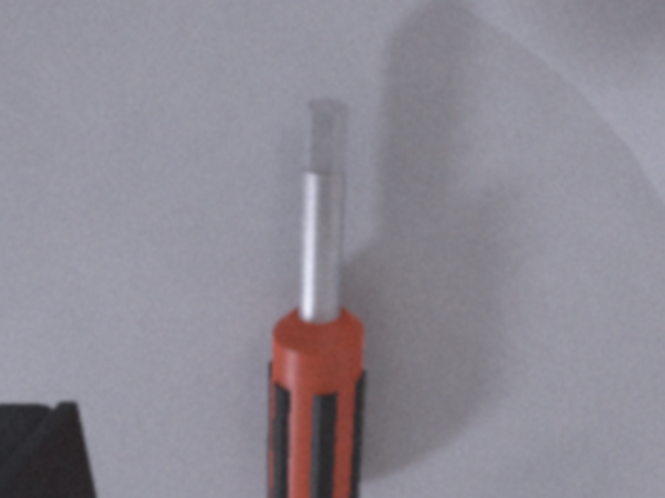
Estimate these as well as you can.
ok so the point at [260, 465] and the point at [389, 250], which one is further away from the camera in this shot the point at [260, 465]
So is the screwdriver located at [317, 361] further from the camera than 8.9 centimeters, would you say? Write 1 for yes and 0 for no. 1
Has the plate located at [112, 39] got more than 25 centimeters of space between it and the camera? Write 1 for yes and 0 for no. 0
